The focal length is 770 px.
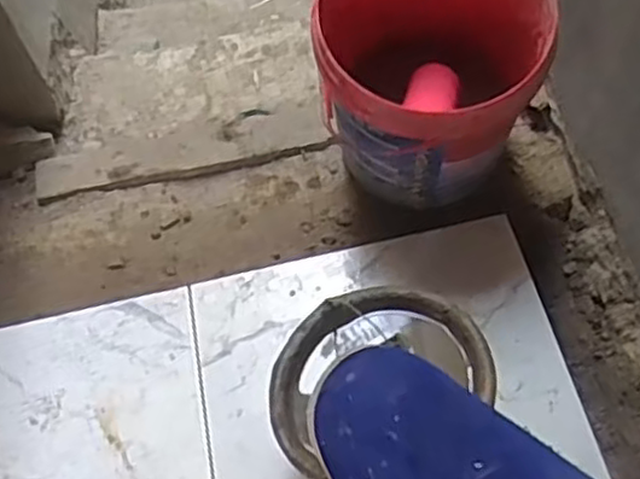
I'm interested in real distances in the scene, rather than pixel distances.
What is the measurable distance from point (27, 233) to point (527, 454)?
1011 mm

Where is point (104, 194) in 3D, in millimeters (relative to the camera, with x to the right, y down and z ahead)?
(-362, -76, 1314)

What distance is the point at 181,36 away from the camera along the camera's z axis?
171.7 cm

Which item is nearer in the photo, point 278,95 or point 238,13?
point 278,95

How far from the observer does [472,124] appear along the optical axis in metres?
0.915

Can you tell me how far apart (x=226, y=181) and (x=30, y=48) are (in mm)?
376

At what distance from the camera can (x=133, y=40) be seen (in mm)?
1683

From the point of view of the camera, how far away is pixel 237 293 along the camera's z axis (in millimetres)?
1172

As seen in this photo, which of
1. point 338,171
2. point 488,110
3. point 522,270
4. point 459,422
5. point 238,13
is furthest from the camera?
point 238,13

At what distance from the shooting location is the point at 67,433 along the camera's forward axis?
1.093 m

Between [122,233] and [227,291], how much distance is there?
244 millimetres

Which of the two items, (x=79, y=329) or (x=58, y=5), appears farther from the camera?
(x=58, y=5)

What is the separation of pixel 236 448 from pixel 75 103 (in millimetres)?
723

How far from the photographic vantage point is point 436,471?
0.530 meters

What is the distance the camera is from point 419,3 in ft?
3.697

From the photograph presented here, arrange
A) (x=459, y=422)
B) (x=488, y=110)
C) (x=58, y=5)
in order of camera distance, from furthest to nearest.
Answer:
(x=58, y=5)
(x=488, y=110)
(x=459, y=422)

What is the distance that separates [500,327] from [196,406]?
1.457ft

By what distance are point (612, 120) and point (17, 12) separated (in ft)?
2.983

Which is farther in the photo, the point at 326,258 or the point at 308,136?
the point at 308,136

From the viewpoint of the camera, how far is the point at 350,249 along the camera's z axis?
3.887 ft

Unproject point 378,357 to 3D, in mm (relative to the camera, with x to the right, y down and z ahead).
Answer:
(45, 89, 587)

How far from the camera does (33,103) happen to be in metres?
1.298

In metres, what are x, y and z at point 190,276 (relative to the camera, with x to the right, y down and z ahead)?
(-0.207, 0.059, 1.246)
